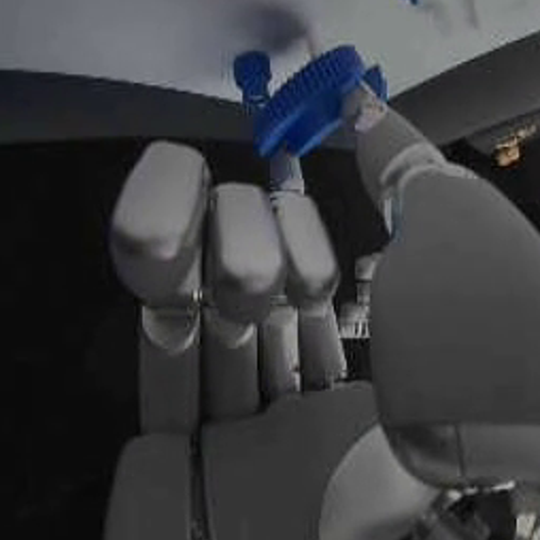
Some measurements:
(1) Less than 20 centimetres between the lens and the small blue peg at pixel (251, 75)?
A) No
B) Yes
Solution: B
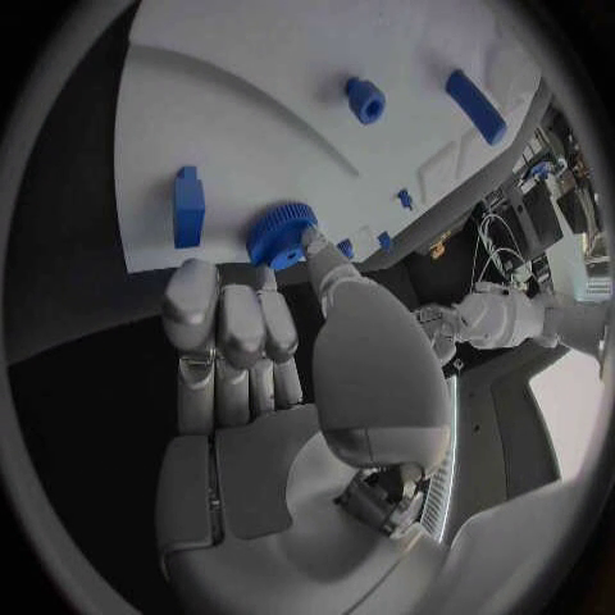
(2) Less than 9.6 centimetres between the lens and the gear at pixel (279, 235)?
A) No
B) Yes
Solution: A
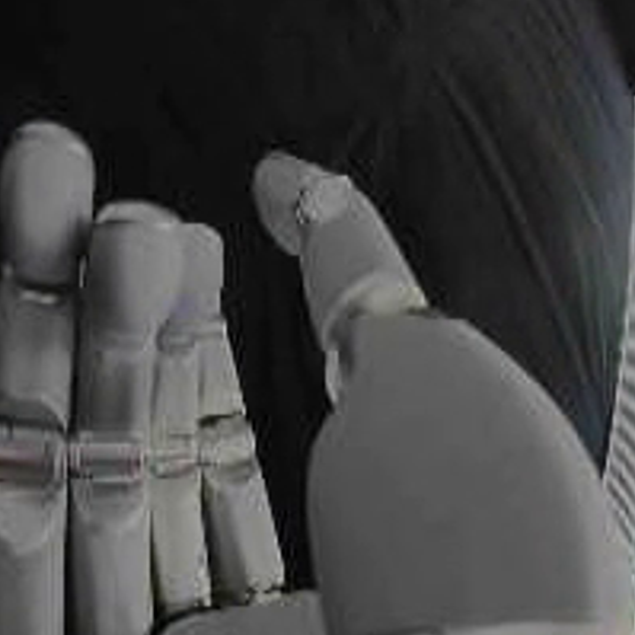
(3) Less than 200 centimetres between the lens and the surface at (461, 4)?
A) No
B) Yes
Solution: B
